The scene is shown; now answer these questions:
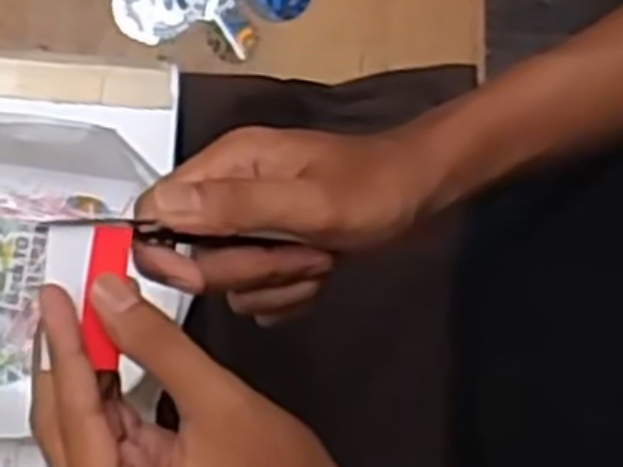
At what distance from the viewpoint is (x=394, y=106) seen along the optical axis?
0.776 meters

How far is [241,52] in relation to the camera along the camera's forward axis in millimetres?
779

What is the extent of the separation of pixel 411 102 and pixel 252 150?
0.371 meters

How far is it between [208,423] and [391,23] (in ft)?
1.597

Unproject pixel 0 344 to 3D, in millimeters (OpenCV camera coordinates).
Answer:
(-166, 60, 558)

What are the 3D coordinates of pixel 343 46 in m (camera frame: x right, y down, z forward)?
(0.024, -0.141, 0.796)

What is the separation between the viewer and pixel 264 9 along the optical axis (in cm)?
78.7

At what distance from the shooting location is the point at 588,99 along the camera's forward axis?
0.466 m

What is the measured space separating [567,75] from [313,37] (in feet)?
1.163

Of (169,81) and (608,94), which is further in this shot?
(169,81)

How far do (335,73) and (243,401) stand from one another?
0.447m

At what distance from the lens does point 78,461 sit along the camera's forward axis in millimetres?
371

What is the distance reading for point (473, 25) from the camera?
0.804 metres

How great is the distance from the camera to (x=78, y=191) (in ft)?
1.883

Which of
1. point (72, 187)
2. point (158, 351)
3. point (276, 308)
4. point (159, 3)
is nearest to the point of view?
point (158, 351)

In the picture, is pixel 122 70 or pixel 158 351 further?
pixel 122 70

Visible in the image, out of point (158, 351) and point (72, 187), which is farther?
point (72, 187)

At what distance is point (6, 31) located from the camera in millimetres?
750

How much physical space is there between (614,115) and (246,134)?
159mm

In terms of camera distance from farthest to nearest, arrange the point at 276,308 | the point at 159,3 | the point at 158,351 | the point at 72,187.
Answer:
the point at 159,3, the point at 72,187, the point at 276,308, the point at 158,351

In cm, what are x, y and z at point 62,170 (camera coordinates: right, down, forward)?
(-13.6, -3.4, 57.1)

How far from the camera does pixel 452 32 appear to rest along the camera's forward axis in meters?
0.802

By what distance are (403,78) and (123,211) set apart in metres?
0.285
